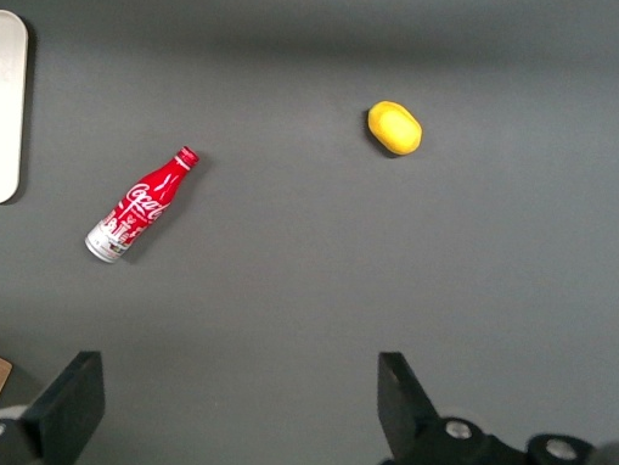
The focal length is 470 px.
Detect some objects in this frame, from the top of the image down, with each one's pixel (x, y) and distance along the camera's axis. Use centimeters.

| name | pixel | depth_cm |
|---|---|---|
| yellow lemon | [390, 123] | 61.4 |
| red coca-cola bottle | [146, 201] | 61.4 |

